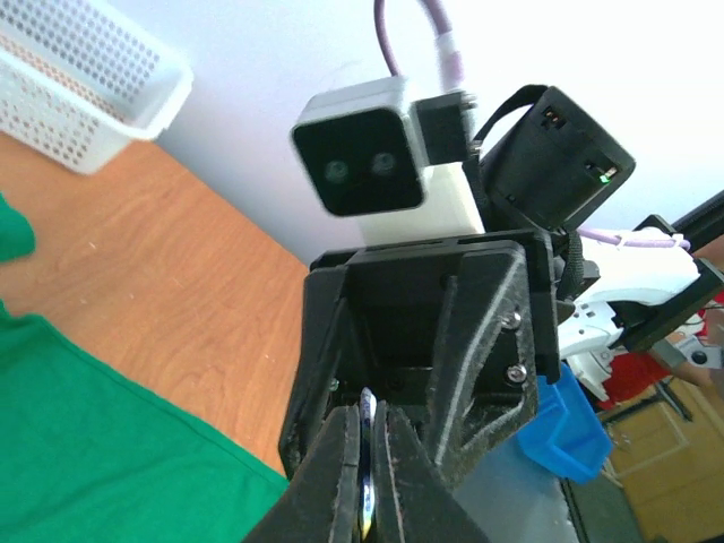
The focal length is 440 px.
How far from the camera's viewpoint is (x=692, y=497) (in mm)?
2909

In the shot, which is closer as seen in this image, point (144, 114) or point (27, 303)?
point (27, 303)

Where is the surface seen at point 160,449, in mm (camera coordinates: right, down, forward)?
(-166, 148, 368)

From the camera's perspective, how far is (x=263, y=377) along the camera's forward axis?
1.652 ft

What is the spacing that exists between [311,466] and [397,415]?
24 mm

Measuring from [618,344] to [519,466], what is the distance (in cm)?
41.5

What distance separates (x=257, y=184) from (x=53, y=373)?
1.444ft

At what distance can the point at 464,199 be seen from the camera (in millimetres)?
173

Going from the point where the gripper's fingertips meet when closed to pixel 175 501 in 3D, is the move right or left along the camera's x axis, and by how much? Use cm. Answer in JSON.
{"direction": "left", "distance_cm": 14.7}

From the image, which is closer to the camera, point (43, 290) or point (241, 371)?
point (43, 290)

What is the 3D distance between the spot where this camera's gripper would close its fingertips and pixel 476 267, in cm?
7.5

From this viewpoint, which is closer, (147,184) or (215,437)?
(215,437)

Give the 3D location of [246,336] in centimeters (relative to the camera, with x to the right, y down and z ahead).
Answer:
(-13.3, 7.6, 52.6)

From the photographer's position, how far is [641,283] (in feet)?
1.225

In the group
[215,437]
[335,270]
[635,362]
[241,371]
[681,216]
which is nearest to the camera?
[335,270]

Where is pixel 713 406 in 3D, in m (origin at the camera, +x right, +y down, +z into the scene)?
(2.534, 0.955, 3.126)

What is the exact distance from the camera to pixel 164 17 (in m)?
0.615

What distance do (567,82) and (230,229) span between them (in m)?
0.509

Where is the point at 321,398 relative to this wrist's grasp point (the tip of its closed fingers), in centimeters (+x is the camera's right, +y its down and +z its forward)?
(-1.3, 0.4, 4.1)

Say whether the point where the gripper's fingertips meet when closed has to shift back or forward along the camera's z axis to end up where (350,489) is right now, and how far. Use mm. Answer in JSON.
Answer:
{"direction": "back", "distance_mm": 31}

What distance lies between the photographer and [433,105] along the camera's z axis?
146 mm

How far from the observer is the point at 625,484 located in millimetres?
3237

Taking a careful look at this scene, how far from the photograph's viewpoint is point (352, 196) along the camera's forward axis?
0.540ft

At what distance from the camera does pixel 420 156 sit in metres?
0.152

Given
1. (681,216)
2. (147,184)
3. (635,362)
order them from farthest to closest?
(635,362)
(681,216)
(147,184)

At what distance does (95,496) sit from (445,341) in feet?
1.041

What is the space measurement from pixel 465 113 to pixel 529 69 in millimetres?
534
